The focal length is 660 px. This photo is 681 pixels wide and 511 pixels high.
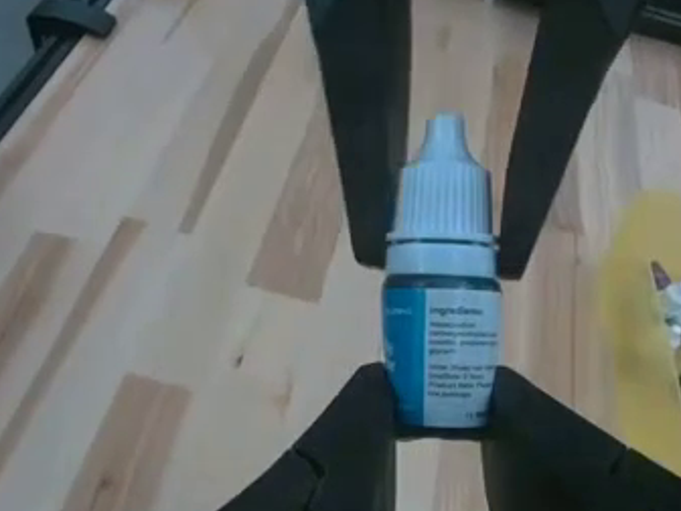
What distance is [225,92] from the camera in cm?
50.8

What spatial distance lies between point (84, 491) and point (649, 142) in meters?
0.495

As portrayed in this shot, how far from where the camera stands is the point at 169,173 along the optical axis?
0.452m

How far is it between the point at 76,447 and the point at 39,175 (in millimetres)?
188

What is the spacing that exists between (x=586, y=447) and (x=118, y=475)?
30.3 centimetres

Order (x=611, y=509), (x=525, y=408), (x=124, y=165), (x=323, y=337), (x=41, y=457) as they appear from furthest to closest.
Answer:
(x=124, y=165), (x=323, y=337), (x=41, y=457), (x=525, y=408), (x=611, y=509)

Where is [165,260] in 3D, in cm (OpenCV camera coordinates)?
(-10.7, 0.3, 40.9)

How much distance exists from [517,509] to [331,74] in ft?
0.231

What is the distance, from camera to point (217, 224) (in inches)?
17.00

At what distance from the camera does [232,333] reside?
386 mm

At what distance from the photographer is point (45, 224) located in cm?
41.3

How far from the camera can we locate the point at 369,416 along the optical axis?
0.084m

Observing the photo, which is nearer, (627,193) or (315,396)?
(315,396)

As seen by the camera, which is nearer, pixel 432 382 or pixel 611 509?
pixel 611 509

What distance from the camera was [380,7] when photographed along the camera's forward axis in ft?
0.349

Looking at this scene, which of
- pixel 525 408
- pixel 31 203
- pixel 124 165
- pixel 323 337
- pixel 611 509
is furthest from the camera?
pixel 124 165

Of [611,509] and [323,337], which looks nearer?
[611,509]

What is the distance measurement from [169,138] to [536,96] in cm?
40.2

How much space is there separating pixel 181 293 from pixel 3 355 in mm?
99

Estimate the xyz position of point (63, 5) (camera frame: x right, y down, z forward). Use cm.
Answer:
(-21.4, -19.4, 52.7)

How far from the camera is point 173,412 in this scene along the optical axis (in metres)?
0.352

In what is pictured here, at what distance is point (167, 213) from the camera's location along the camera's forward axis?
430 mm

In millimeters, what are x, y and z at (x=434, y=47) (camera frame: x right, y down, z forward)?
(83, -182, 582)
